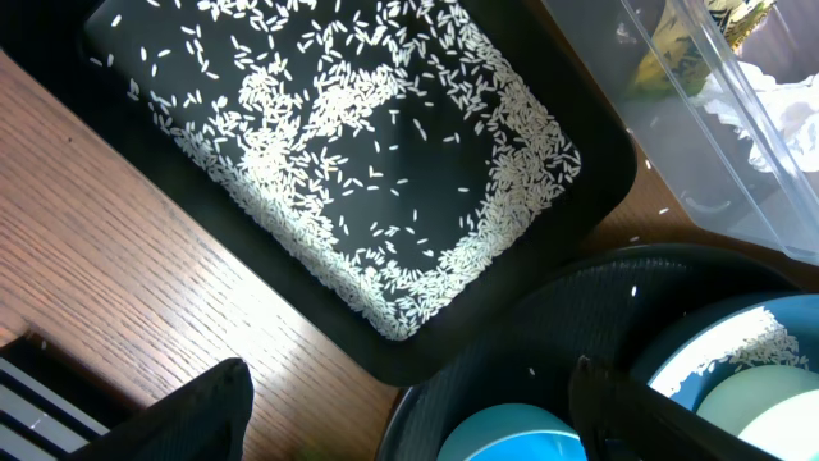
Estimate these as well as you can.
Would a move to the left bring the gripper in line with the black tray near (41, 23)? yes
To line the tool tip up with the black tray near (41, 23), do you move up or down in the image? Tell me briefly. In the gripper's camera frame, the direction toward the black tray near (41, 23) is up.
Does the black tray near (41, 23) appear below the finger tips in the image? No.
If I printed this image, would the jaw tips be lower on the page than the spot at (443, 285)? Yes.
